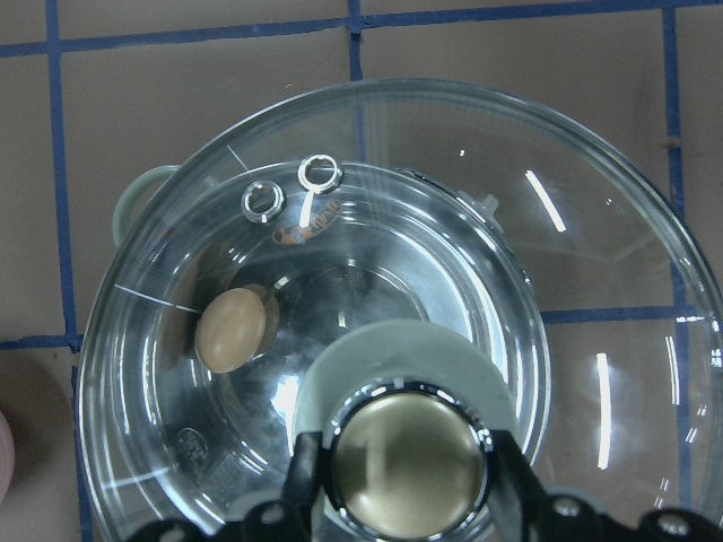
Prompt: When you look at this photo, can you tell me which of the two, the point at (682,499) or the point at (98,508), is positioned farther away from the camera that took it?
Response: The point at (682,499).

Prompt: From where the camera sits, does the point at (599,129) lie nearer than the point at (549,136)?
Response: No.

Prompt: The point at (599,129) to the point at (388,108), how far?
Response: 269 millimetres.

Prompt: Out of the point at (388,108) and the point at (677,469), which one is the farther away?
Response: The point at (677,469).

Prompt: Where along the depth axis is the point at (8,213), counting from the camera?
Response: 420 millimetres.

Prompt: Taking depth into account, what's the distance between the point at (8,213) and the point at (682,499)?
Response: 579 millimetres.

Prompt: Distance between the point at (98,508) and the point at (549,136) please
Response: 214 millimetres.

